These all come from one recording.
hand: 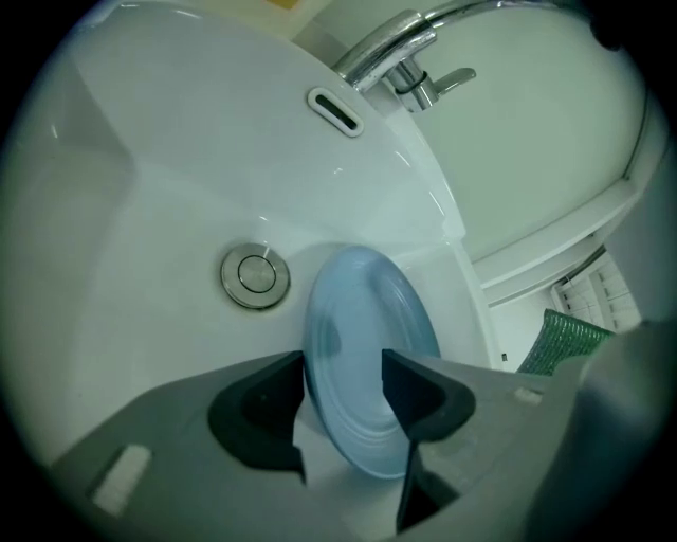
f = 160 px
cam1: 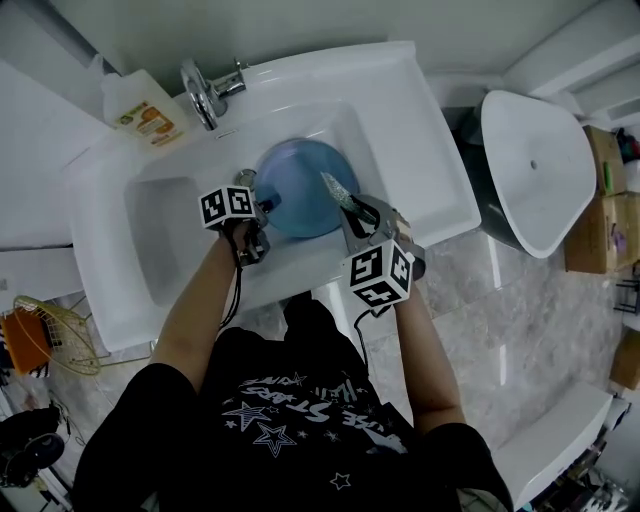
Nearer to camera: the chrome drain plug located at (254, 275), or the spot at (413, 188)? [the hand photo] the chrome drain plug located at (254, 275)
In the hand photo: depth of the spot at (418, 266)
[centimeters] around 28.4 cm
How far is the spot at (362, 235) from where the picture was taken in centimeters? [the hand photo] around 21.6 cm
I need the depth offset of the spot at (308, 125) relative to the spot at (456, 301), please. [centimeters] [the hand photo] around -13.3 cm
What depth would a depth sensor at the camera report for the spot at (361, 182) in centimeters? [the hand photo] around 15.5 cm
